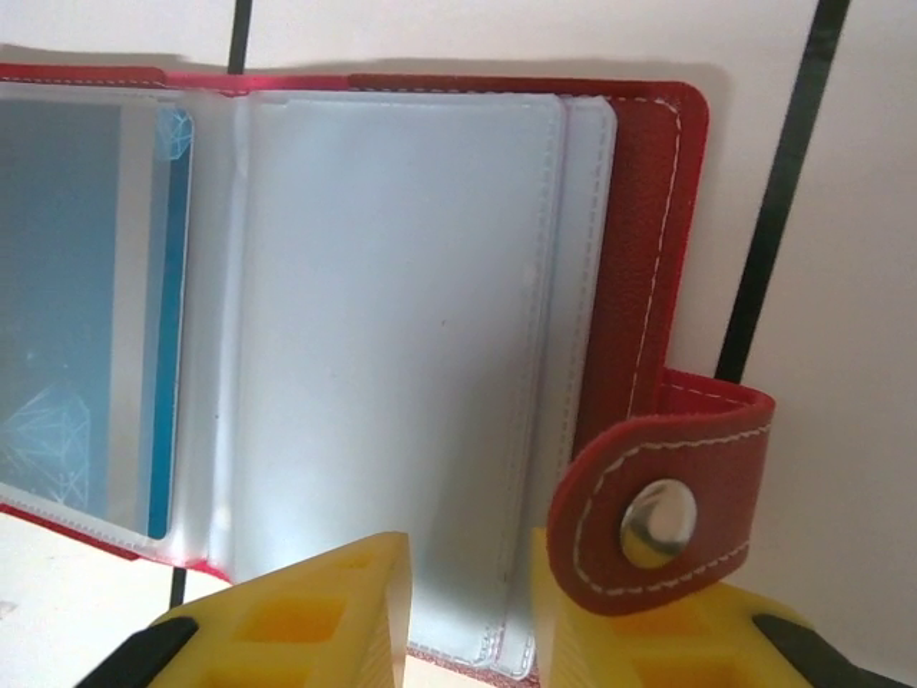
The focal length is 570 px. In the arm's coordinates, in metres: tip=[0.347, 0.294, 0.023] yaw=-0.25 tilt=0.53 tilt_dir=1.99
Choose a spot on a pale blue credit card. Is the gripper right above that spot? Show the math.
Pale blue credit card: pixel (93, 175)
Spot straight below the gripper: (476, 552)
Error right in the picture: about -0.077 m
Error up in the picture: about 0.069 m
Picture right, in the arm's axes = (cos(yaw), sin(yaw)) = (cos(-0.25), sin(-0.25)) = (0.969, -0.247)
Picture up, in the arm's axes = (-sin(yaw), cos(yaw)) = (0.247, 0.969)
Move = error right * picture right + error up * picture up = -0.077 * (0.969, -0.247) + 0.069 * (0.247, 0.969) = (-0.058, 0.086) m
New position = tip + move = (0.347, 0.294) + (-0.058, 0.086) = (0.289, 0.380) m
Length of the move = sqrt((-0.058)^2 + 0.086^2) = 0.104 m
Lined up (within 0.02 m)? 0.104 >= 0.02, so no
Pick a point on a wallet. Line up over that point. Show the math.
Wallet: pixel (317, 314)
Spot straight below the gripper: (476, 552)
Error right in the picture: about -0.028 m
Error up in the picture: about 0.040 m
Picture right, in the arm's axes = (cos(yaw), sin(yaw)) = (cos(-0.25), sin(-0.25)) = (0.969, -0.247)
Picture up, in the arm's axes = (-sin(yaw), cos(yaw)) = (0.247, 0.969)
Move = error right * picture right + error up * picture up = -0.028 * (0.969, -0.247) + 0.040 * (0.247, 0.969) = (-0.017, 0.046) m
New position = tip + move = (0.347, 0.294) + (-0.017, 0.046) = (0.330, 0.340) m
Length of the move = sqrt((-0.017)^2 + 0.046^2) = 0.049 m
Lined up before the move (within 0.02 m)? 0.049 >= 0.02, so no
